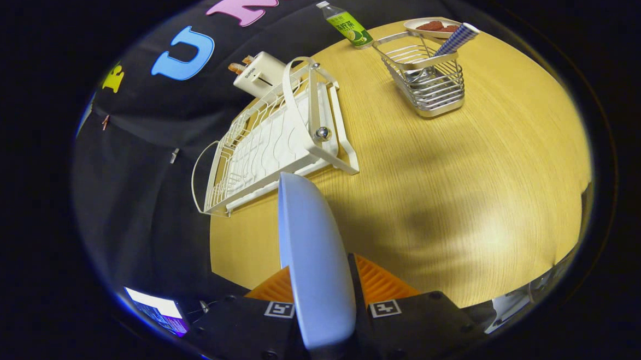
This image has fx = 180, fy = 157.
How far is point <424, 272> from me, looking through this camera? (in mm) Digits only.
140
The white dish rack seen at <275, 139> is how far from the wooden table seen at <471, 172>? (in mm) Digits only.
382
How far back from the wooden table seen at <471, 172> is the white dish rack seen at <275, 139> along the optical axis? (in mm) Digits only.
256
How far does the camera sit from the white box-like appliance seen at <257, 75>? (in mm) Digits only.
358
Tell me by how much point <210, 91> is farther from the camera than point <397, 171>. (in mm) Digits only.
436
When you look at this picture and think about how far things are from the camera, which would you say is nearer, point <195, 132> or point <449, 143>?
point <449, 143>
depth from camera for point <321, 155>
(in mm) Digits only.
183
